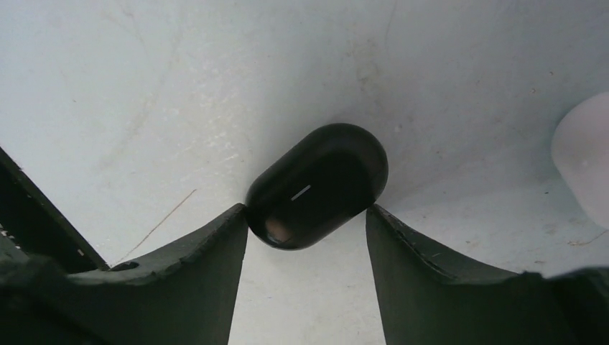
Input: What's the depth to the surface at (x=251, y=102) in inches?
Output: That's 5.1 inches.
Input: What's the spatial distance between the surface at (x=466, y=155) and the surface at (x=523, y=52) in inches?
Output: Estimated: 1.8 inches.
Input: Is the surface at (x=350, y=44) nearer than 2 inches to the camera or not? Yes or no?
Output: no
Input: Estimate how far from the lens the surface at (x=476, y=31) is. (Unit: inches)
Output: Looks like 4.5 inches.
